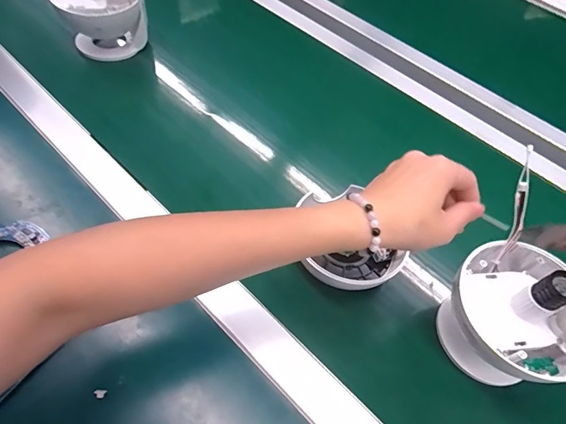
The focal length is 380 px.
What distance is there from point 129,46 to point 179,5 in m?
0.404

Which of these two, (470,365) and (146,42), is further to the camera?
(146,42)

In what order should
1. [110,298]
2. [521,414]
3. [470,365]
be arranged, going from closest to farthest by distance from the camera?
[110,298] < [470,365] < [521,414]

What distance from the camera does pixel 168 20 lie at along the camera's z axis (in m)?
0.947

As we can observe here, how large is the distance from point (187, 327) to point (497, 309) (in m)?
0.267

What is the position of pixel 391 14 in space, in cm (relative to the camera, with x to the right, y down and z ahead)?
(50.9, -92.0, 183.2)

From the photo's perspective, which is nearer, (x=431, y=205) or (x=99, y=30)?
(x=431, y=205)

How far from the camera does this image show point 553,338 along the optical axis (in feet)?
0.981

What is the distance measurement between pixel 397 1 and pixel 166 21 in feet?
4.180

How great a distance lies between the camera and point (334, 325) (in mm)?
440

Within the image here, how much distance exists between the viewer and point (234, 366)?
321 millimetres

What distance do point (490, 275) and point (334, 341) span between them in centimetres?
19.7

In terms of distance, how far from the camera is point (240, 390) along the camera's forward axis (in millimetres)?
308

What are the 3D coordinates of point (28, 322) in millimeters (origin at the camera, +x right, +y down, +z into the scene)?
(-129, 57, 191)

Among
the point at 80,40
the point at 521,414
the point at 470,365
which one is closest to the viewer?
the point at 470,365

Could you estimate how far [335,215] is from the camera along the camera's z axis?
0.811 ft

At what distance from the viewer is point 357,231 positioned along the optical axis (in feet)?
0.811

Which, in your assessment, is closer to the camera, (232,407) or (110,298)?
(110,298)

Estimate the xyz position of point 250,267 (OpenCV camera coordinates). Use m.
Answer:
(-0.021, 0.037, 0.248)

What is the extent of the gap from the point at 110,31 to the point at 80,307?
47.3 cm

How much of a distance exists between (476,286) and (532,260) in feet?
0.228

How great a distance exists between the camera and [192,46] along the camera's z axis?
1038 millimetres

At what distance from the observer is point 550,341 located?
0.979ft
